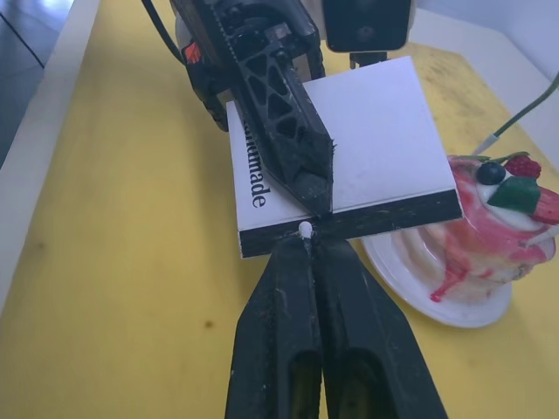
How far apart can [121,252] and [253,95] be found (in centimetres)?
11.5

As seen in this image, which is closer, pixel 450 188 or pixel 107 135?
pixel 450 188

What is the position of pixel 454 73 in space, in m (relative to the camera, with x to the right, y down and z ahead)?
(0.250, -0.188, 0.481)

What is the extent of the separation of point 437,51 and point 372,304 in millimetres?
563

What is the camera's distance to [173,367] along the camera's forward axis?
0.161 meters

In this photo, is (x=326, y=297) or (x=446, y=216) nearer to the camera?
(x=326, y=297)

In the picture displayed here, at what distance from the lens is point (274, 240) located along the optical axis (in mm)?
132

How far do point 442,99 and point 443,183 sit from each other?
354mm

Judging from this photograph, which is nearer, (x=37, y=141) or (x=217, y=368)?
(x=217, y=368)

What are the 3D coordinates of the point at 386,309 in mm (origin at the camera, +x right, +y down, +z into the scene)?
(21, 21, 67)

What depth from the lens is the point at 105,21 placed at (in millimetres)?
320

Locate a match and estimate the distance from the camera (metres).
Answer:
[305,230], 0.101 metres

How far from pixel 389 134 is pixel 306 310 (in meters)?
0.092

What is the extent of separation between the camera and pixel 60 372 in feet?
0.484

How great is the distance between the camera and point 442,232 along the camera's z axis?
0.653 ft

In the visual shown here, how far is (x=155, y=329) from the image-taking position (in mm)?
168

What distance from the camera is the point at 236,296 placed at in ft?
0.625

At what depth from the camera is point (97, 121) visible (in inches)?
9.48
